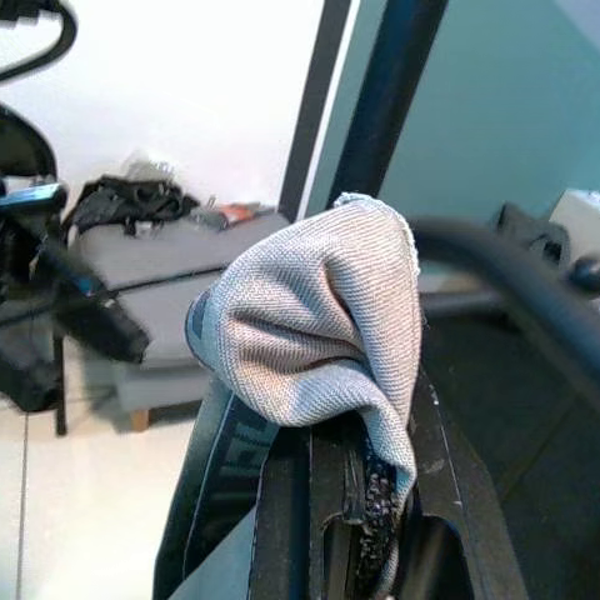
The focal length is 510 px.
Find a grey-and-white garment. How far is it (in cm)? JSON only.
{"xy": [306, 328], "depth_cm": 7.3}
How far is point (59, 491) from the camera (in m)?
0.948
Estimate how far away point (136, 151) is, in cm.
114.9
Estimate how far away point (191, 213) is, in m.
1.181
